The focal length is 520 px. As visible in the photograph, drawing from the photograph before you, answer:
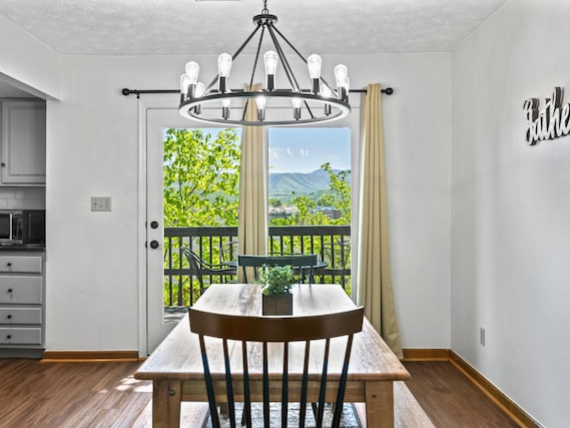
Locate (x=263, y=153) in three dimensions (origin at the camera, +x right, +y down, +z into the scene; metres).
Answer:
(-0.17, -0.50, 4.25)

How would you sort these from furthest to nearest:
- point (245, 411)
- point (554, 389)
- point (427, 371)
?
point (427, 371) > point (554, 389) > point (245, 411)

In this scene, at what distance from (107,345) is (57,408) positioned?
1082mm

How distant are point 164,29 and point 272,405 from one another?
268 cm

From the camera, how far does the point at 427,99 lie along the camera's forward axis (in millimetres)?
4282

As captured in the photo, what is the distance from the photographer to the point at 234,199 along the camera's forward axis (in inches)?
172

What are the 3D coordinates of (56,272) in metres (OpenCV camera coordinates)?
(-1.91, 0.49, 4.30)

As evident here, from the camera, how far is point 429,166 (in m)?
4.28

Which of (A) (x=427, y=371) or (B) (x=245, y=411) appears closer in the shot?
(B) (x=245, y=411)

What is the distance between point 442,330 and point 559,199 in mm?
2003

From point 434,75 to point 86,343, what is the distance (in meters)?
3.64

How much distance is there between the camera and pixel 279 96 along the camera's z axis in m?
2.10

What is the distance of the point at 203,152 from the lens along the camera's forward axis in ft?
14.3

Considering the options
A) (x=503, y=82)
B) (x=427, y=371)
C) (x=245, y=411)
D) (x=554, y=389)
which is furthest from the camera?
(x=427, y=371)

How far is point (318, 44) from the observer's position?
4011mm

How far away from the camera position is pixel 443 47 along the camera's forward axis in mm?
4143

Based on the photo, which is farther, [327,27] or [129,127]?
[129,127]

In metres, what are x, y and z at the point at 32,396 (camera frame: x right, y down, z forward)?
(-1.68, 1.22, 3.43)

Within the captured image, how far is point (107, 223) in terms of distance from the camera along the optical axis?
4308 mm

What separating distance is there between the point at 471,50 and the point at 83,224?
11.0ft

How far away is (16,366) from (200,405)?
2.59m

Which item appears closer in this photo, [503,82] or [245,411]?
[245,411]

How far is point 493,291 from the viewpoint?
11.1 feet
